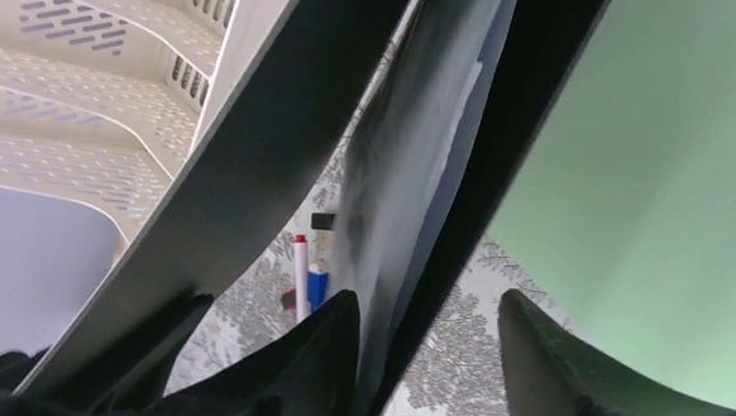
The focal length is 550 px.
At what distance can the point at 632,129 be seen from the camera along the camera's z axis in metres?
0.260

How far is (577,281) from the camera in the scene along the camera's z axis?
27.7 cm

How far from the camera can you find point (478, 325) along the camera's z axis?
32.4 cm

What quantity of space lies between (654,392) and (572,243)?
218mm

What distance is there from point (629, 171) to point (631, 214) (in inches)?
0.85

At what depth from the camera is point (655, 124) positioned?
0.826 feet

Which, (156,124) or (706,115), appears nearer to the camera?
(706,115)

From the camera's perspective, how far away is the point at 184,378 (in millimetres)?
579

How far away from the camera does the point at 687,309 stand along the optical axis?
0.777 ft

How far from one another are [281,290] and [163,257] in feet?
1.068

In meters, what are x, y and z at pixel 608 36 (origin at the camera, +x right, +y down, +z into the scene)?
(0.125, -0.089, 0.273)

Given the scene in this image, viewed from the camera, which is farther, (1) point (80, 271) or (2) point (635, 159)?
(1) point (80, 271)

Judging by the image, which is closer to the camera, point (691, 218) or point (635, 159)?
point (691, 218)

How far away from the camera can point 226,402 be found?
0.076 m

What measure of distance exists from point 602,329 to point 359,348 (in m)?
0.184

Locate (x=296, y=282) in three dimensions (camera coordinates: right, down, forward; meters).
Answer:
(-0.053, 0.057, 0.421)

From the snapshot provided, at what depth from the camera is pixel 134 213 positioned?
1.683 ft
